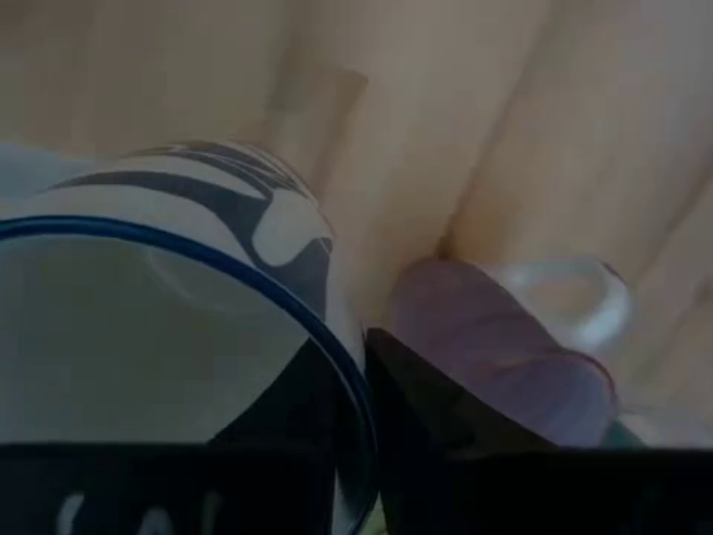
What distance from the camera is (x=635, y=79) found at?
239 millimetres

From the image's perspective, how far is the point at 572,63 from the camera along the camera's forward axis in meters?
0.228

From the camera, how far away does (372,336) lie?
101mm

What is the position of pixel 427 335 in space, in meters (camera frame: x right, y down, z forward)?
(0.029, 0.029, 0.208)

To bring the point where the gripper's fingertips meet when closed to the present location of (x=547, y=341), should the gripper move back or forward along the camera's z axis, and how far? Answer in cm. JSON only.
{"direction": "forward", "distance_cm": 7.5}

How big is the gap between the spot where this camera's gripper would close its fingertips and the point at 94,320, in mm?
77

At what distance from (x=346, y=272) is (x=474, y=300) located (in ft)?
0.247

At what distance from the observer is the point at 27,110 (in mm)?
184

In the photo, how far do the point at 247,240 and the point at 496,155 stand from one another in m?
0.193

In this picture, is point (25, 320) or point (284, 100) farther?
point (284, 100)

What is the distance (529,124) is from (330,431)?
215 mm

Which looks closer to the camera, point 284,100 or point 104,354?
point 104,354

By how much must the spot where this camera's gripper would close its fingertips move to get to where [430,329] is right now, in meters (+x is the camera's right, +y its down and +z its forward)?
(0.031, 0.006, 0.100)

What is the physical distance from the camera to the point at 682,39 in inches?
9.21

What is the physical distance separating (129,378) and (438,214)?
17.2 centimetres

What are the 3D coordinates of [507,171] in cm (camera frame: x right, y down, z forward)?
(7.5, -4.8, 25.0)

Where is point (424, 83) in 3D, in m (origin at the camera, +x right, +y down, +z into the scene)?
(0.029, -0.081, 0.217)

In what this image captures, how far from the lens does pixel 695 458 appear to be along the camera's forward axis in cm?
3.8

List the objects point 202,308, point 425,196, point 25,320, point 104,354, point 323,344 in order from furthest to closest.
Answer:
point 425,196 > point 202,308 > point 104,354 > point 25,320 > point 323,344

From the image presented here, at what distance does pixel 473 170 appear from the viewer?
9.65 inches

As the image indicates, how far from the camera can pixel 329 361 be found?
0.084 m

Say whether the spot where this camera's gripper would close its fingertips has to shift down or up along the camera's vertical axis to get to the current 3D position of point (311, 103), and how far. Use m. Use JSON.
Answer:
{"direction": "up", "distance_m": 0.092}

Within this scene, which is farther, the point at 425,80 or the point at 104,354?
the point at 425,80

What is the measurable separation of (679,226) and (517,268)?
0.102 metres

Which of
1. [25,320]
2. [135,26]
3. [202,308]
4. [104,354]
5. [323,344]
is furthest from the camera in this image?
[135,26]

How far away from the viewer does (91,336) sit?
0.128m

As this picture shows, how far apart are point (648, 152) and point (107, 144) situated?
26.5 centimetres
